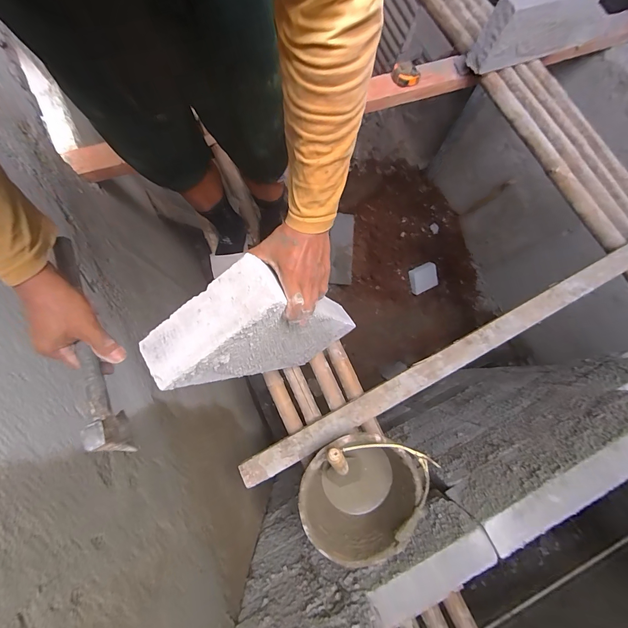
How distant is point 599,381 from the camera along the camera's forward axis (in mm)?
1035

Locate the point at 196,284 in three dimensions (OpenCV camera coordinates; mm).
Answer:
(-876, -221, 2406)

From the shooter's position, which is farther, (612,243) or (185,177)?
(612,243)

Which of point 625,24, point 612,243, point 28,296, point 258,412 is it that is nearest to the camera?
point 28,296

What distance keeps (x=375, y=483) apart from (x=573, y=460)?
470mm

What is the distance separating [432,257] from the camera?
8.444 ft

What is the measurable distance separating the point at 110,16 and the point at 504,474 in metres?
1.12

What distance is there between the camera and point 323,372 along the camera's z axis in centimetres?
96.3

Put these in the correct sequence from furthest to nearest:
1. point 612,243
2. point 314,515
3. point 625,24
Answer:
point 625,24, point 612,243, point 314,515

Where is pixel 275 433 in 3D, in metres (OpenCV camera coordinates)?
(-0.273, 0.842, 2.269)

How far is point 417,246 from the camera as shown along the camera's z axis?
2522 millimetres

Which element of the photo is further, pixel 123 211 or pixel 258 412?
pixel 258 412

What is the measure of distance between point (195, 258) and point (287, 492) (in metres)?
1.80

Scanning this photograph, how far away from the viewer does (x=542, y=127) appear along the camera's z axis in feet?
3.73

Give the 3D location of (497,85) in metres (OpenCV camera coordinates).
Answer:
(0.671, -0.834, 1.177)

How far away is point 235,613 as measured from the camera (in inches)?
30.59

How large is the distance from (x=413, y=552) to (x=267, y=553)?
53.7 cm

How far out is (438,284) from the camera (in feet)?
8.72

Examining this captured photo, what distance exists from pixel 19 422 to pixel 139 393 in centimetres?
36.2

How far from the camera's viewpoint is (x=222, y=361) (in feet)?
1.42

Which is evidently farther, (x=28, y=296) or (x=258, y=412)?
(x=258, y=412)

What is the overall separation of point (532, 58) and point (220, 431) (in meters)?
1.80

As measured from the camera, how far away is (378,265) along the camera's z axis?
9.030ft
